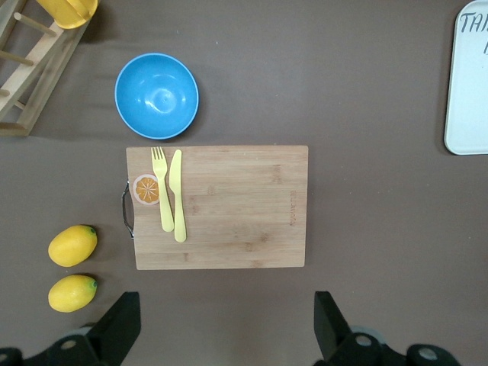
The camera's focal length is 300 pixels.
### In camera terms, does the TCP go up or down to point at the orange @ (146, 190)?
up

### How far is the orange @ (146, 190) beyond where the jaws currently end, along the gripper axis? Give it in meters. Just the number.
0.379

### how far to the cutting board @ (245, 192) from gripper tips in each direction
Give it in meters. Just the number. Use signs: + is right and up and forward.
0.007, 0.017, 0.388

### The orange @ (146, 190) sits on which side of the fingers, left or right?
left

